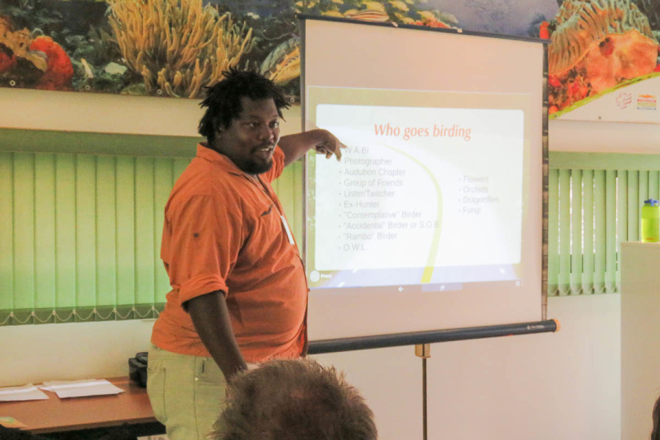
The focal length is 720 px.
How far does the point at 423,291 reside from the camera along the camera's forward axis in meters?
2.60

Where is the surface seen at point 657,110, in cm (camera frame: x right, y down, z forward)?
(162, -54, 356)

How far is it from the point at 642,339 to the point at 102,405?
7.76 ft

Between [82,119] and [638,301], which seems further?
[638,301]

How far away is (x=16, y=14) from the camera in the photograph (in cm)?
252

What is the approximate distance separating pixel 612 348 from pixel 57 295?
267cm

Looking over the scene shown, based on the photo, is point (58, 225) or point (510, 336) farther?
point (510, 336)

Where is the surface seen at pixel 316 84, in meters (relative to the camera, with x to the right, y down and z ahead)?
(-0.05, -0.45, 2.40)

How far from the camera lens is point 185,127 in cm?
282

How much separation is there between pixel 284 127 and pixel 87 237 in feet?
2.91

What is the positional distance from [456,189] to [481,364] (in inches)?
43.8

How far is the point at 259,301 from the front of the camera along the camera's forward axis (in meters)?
1.78

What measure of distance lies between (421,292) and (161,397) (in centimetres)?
112

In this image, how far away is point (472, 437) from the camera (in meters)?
3.36

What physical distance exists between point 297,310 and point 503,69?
1.37m

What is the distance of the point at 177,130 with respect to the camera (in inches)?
111

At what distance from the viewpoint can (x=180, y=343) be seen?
1754 mm

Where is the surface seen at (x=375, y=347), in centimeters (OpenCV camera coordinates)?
(16, 44, 250)

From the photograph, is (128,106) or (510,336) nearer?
(128,106)

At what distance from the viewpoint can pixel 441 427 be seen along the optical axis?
130 inches

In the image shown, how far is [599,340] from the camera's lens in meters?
3.62
